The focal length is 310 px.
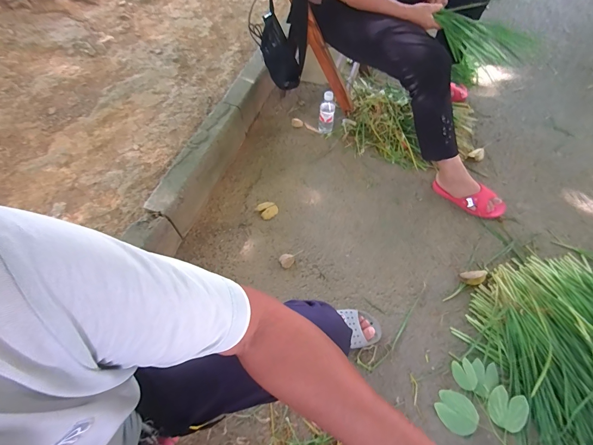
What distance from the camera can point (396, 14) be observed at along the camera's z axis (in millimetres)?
925

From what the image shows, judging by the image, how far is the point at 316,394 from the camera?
0.310 metres

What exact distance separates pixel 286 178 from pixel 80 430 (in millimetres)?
956

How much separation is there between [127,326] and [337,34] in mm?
1067

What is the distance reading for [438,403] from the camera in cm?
76.8

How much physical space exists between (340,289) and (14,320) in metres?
0.827

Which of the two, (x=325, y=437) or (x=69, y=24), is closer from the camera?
(x=325, y=437)

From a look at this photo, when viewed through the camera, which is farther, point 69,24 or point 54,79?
point 69,24

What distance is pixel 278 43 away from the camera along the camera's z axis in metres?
1.089

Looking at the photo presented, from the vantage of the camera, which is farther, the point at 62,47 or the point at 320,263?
the point at 62,47

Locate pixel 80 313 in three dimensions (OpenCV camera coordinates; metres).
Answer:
(-0.126, 0.053, 0.181)

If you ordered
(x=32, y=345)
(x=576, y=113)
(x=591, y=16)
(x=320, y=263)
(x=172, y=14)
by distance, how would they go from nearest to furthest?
(x=32, y=345) → (x=320, y=263) → (x=576, y=113) → (x=172, y=14) → (x=591, y=16)

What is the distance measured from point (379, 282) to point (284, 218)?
0.363 m

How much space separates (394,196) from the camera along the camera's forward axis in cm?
109.0

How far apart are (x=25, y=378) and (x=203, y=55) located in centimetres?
142.2

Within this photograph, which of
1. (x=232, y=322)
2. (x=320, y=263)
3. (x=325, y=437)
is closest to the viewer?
(x=232, y=322)

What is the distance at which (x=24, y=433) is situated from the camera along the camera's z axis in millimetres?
176

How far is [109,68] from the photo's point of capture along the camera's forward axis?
49.28 inches

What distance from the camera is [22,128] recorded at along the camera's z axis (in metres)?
1.083

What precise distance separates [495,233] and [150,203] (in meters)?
1.085

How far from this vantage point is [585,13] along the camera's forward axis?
167.9 cm

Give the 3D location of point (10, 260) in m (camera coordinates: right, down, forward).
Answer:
(-0.144, 0.019, 0.156)

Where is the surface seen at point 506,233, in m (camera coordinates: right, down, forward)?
(0.684, 0.036, 1.009)
